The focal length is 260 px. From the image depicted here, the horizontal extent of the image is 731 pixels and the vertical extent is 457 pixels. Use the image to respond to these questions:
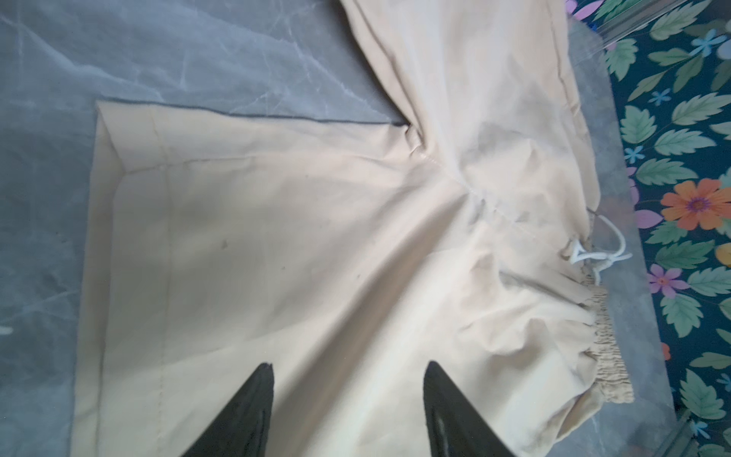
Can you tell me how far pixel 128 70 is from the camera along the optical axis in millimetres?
145

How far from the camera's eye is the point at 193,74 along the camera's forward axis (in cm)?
16.0

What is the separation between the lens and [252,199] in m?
0.17

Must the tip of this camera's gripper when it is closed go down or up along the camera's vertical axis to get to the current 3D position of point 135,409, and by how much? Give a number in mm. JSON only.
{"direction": "down", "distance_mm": 32}

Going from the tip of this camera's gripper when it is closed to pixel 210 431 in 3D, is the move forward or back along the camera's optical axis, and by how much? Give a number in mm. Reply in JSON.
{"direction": "back", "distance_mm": 31}

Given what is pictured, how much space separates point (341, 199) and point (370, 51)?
4.53 inches

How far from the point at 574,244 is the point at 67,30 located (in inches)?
18.61

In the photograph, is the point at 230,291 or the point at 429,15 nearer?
the point at 230,291

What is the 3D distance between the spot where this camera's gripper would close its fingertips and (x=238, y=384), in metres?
0.09

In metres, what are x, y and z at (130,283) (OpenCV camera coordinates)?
(-0.115, 0.025, 0.133)

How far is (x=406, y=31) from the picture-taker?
203 millimetres

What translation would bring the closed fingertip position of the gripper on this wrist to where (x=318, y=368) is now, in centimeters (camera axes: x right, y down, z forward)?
(-2.1, 3.4, 7.6)

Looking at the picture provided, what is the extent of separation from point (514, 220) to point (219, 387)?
0.31 meters

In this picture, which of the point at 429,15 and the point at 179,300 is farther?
the point at 429,15

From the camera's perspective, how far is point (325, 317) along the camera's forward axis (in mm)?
176

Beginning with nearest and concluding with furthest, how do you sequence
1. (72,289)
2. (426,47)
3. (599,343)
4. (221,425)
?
1. (221,425)
2. (72,289)
3. (426,47)
4. (599,343)

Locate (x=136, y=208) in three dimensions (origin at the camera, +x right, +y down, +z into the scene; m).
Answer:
(-0.116, -0.011, 0.138)

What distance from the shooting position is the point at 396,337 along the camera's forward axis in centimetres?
19.8

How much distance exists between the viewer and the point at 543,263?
0.30 m

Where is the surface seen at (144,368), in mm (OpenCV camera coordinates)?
(-106, 66, 131)

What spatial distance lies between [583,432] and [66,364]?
1.608 feet

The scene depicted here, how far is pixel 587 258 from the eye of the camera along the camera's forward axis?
1.042ft

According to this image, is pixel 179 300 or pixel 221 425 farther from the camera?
pixel 179 300

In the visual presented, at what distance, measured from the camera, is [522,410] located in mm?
256

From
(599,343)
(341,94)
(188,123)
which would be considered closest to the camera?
(188,123)

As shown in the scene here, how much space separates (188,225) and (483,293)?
25.1 cm

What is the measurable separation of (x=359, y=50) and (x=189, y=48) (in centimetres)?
13.2
